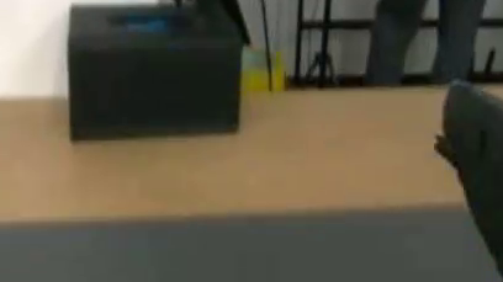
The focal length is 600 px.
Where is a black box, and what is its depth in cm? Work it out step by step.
Pixel: (153, 68)
Endpoints: (69, 73), (239, 73)
Apparent span = 239 - 69 = 170 px
Real span ≈ 19.4 cm
Distance = focal length * real span / apparent span = 600 * 19.4 / 170 = 68.5 cm
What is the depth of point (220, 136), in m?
0.708
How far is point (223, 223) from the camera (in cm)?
55.8
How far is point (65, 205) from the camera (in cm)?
58.6
